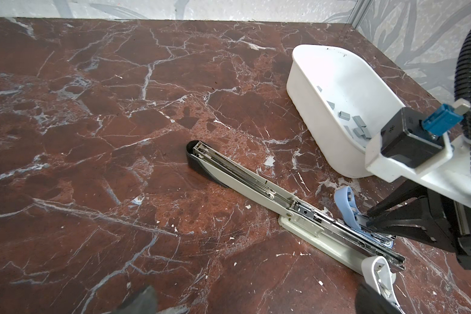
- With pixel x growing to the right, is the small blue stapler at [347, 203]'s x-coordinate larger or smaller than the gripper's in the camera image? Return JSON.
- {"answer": "larger"}
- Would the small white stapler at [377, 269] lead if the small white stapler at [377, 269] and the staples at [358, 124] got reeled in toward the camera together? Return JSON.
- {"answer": "yes"}
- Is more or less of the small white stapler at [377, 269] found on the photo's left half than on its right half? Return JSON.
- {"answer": "less"}
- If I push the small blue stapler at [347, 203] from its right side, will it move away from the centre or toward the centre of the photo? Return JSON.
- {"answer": "toward the centre"}
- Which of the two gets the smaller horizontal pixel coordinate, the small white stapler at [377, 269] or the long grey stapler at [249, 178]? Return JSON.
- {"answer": "the long grey stapler"}
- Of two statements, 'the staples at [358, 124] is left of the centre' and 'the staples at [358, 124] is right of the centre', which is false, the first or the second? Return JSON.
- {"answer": "the first"}
